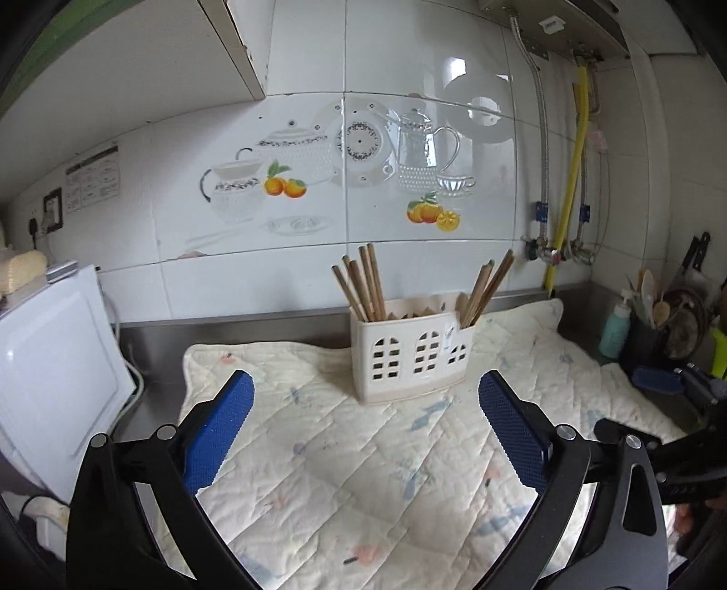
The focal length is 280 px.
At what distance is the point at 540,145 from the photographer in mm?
442

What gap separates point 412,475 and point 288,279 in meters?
0.34

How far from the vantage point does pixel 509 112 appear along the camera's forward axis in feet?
1.34

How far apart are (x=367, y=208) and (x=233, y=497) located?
446mm

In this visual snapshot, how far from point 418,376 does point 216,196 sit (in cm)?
41.8

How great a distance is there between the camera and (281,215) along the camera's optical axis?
40.7 cm

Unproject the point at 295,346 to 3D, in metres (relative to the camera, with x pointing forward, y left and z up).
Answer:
(0.445, 0.116, -0.088)

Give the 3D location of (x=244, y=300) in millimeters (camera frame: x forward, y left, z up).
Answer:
(440, 205, -12)

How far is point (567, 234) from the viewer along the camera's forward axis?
0.50m

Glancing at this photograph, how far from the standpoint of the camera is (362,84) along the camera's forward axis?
35.6cm

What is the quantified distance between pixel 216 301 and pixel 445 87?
547mm

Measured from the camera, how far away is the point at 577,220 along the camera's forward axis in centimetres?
48.6

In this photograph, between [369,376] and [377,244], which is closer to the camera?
[369,376]

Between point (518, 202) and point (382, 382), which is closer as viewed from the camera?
point (382, 382)

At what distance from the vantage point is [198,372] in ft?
1.35

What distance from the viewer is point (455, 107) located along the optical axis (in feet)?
1.29

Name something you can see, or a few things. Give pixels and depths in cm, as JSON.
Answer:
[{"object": "holder", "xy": [411, 356], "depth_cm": 38.7}, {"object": "quilted mat", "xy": [346, 459], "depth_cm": 30.3}]

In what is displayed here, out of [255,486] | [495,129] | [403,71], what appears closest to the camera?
[255,486]
